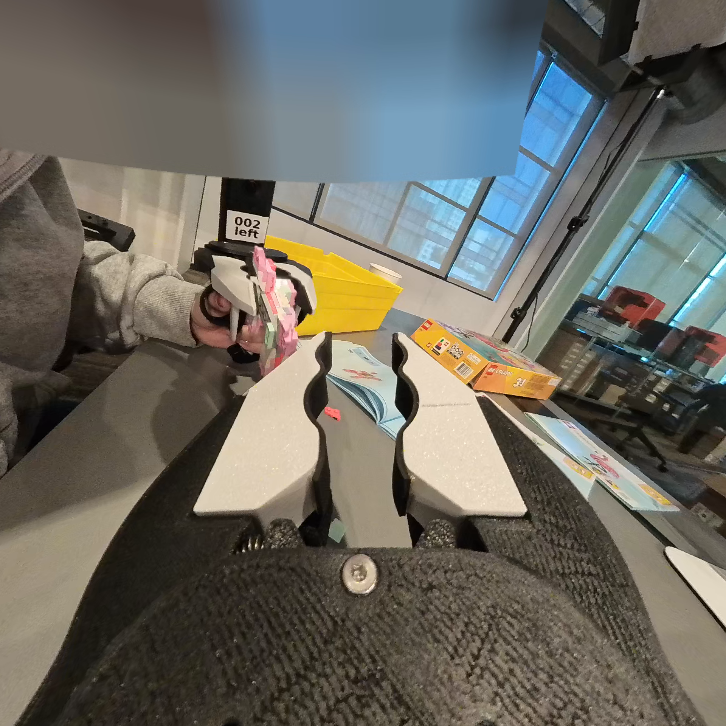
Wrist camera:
the open booklet located at column 365, row 385 depth (from camera)	35.0cm
more remote of the surface at column 50, row 525 and the lego box located at column 483, row 363	the lego box located at column 483, row 363
the surface at column 540, row 230 depth value	329.3cm
the lego box located at column 483, row 363 distance from the open booklet located at column 365, row 385	27.8cm
the surface at column 708, row 463 distance from viewpoint	356.0cm
range to the surface at column 451, row 430	8.2cm
